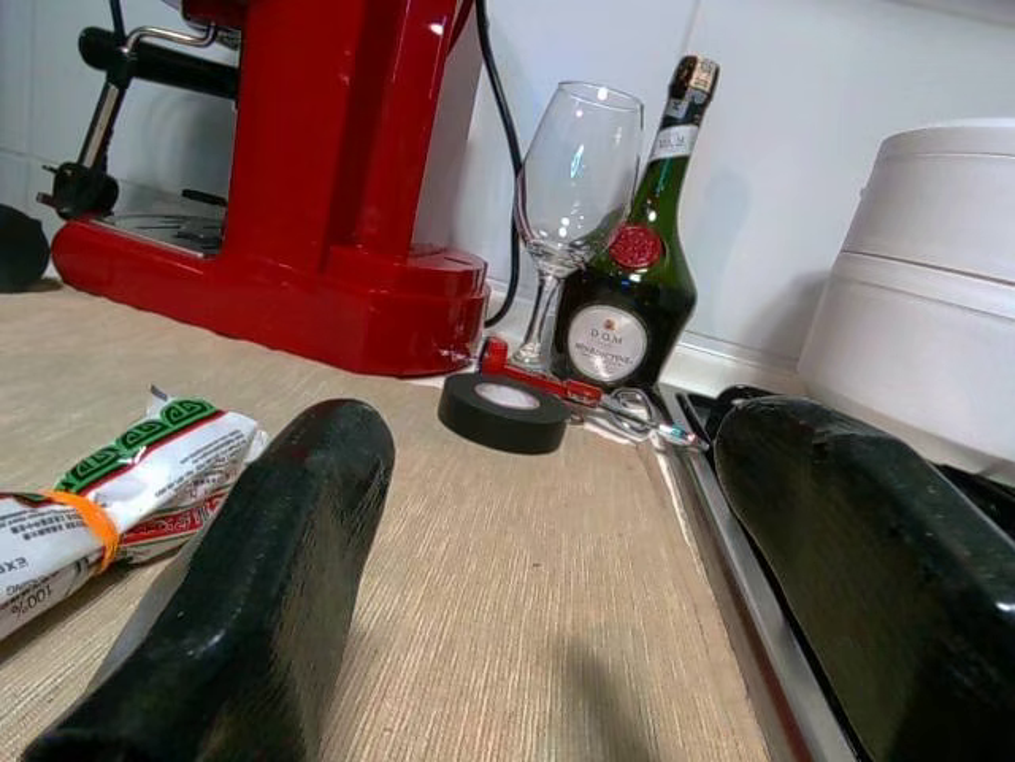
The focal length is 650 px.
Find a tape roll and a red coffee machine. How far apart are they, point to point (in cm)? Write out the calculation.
Tape roll: at (495, 411), depth ≈ 32.9 cm
Red coffee machine: at (308, 269), depth ≈ 37.4 cm
Offset in the image plane ≈ 13.6 cm
Depth offset = 37.4 - 32.9 = 4.5 cm
Distance = sqrt(offset in the image plane^2 + depth offset^2) = sqrt(13.6^2 + 4.5^2) = 14.3 cm
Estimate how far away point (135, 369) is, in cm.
30.7
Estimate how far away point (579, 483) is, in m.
0.312
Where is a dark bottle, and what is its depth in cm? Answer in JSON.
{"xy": [625, 310], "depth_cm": 45.2}
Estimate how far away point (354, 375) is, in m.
0.378
